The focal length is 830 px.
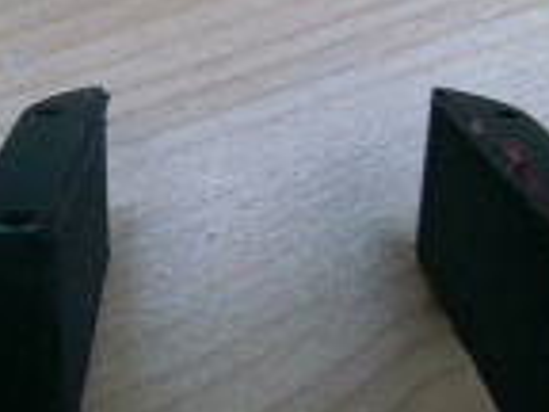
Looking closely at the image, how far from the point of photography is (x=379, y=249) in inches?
4.44

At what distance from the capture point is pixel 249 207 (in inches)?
4.47

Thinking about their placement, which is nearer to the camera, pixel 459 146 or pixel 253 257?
pixel 459 146

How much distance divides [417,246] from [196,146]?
0.108 ft

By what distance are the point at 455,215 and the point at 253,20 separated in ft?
0.174

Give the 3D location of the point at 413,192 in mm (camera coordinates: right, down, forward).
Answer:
(19, -2, 117)

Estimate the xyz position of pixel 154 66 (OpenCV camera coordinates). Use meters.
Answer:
(-0.018, -0.021, 0.122)

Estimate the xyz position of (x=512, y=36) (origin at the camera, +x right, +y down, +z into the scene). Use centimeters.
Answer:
(3.6, -2.6, 13.0)

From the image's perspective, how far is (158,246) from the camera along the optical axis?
0.362 ft

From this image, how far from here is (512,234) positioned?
0.255 feet

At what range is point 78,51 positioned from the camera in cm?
12.1

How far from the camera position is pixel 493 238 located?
81mm

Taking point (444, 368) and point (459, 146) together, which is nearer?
point (459, 146)

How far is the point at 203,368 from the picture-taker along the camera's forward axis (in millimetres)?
104

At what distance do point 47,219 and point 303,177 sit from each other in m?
0.053

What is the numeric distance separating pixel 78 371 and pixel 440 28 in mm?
80

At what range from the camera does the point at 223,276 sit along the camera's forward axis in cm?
10.9

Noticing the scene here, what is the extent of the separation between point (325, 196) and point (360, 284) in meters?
0.013

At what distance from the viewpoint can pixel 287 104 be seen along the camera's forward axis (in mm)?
121

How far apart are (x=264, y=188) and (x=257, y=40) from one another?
25 millimetres
